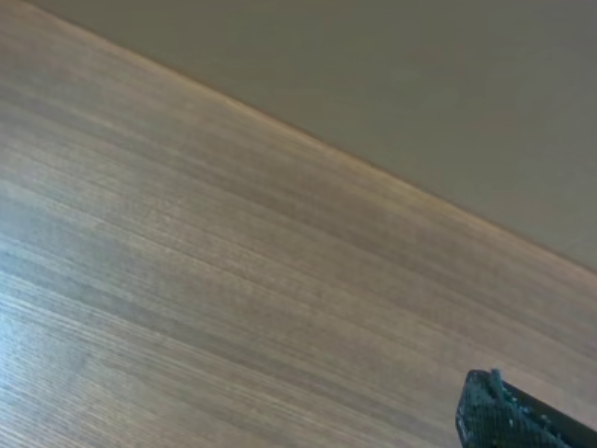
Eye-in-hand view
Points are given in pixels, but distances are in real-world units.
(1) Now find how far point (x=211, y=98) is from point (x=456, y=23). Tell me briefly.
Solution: Straight-line distance, point (x=456, y=23) to point (x=211, y=98): 23.0 centimeters.
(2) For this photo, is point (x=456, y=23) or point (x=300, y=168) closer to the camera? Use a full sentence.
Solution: For point (x=456, y=23) versus point (x=300, y=168), closer to the camera is point (x=456, y=23).
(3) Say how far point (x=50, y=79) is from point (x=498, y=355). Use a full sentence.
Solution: distance from point (x=50, y=79) to point (x=498, y=355) is roughly 47.2 centimeters
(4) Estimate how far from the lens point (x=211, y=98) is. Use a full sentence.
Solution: The distance from the camera to point (x=211, y=98) is 48.1 centimeters.
